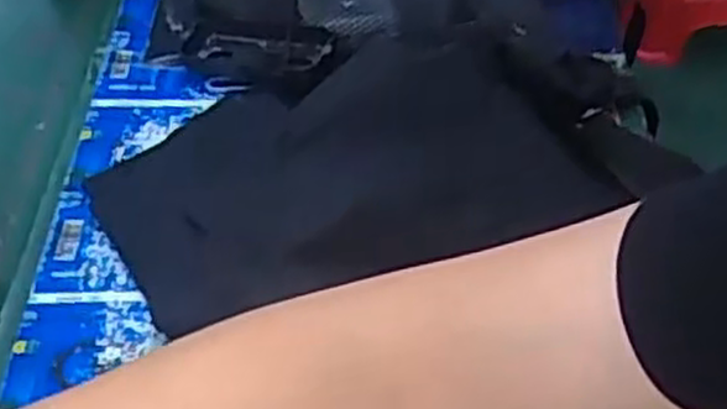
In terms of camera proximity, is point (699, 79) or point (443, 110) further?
point (699, 79)

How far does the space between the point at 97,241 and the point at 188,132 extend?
96 millimetres

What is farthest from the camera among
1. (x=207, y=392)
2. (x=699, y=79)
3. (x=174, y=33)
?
(x=699, y=79)

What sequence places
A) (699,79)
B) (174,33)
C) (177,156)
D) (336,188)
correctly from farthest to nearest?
(699,79) > (174,33) > (177,156) > (336,188)

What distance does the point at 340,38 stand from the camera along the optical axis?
2.222ft

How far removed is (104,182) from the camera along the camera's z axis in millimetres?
622

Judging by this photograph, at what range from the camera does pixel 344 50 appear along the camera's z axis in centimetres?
66.9

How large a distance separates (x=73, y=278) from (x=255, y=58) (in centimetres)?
21.5

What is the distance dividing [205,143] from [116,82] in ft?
0.398

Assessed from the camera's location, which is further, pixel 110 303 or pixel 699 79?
pixel 699 79

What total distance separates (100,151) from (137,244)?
0.108 metres

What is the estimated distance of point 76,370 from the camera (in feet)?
1.718

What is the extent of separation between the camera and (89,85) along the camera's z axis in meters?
0.693

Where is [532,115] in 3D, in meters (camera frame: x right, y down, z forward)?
(0.098, -0.052, 0.562)

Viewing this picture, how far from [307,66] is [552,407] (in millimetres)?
409

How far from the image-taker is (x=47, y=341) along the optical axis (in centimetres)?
53.7

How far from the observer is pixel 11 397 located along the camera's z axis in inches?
20.16

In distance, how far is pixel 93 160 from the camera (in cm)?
64.4

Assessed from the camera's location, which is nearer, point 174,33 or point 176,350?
point 176,350

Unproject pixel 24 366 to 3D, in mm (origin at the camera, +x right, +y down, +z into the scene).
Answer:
(-186, 89, 526)

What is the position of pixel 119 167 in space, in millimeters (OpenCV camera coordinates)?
(-162, -25, 630)

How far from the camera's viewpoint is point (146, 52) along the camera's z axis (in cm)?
71.8

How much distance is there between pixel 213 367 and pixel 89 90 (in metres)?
0.417
